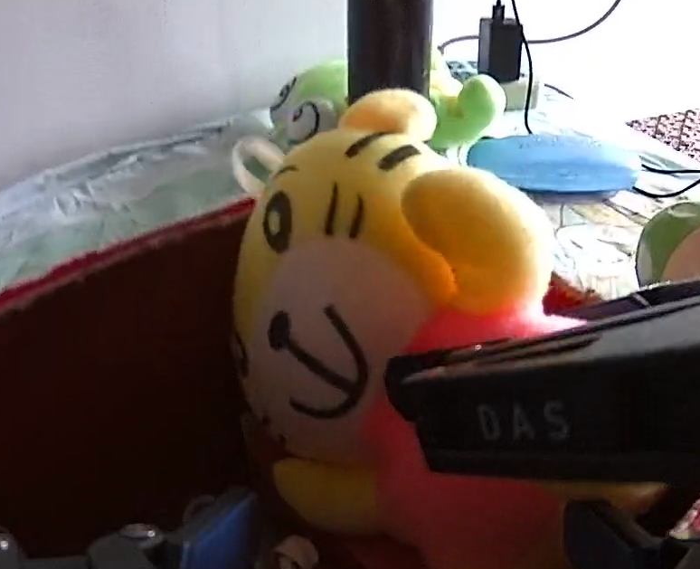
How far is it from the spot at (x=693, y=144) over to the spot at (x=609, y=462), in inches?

~42.9 inches

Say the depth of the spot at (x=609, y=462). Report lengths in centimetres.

~9.0 centimetres

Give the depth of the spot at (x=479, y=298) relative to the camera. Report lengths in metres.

~0.186 metres

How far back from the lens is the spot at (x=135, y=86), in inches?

~24.2 inches

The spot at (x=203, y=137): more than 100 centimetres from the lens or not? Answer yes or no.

no

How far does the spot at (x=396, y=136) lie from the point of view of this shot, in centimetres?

~21.4 centimetres

